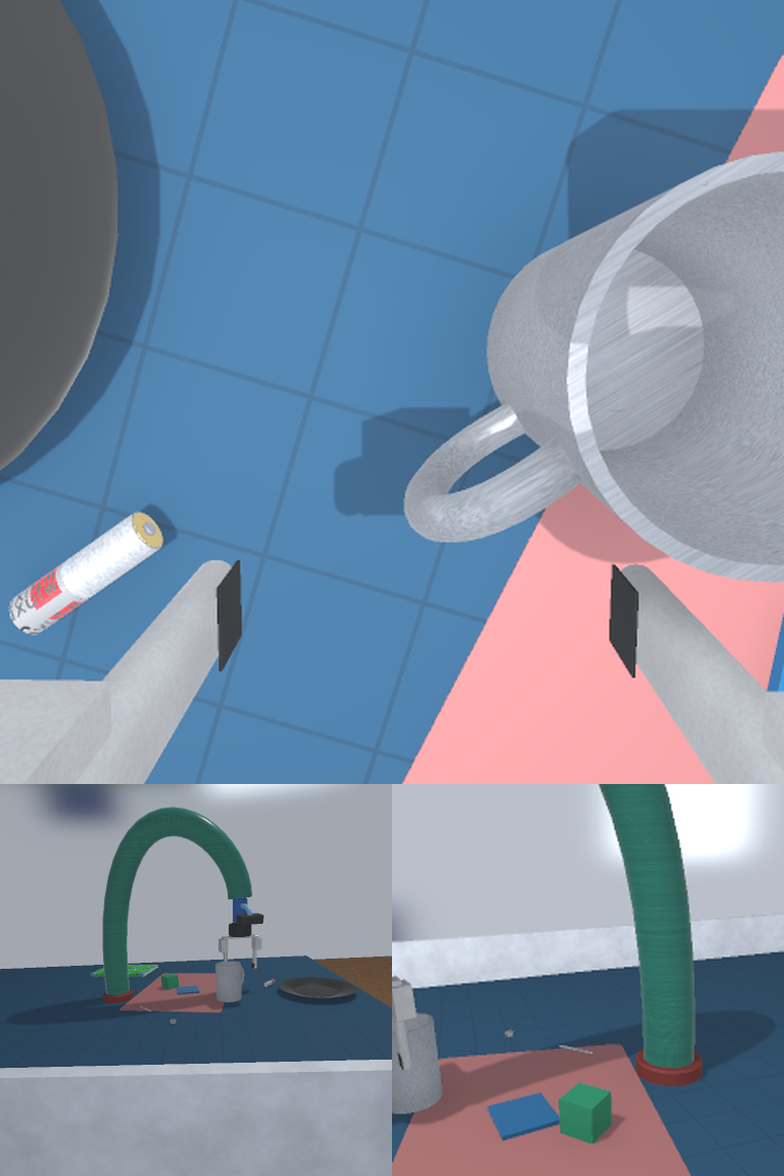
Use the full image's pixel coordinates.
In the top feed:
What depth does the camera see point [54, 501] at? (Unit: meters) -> It's 0.213m away.
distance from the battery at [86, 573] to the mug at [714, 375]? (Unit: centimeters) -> I'd say 20.2cm.
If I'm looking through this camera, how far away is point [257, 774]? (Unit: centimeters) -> Looks like 22.2cm.
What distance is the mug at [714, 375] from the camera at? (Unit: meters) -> Approximately 0.191m.
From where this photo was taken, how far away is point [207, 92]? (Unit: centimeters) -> It's 19.8cm away.
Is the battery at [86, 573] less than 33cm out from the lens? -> yep
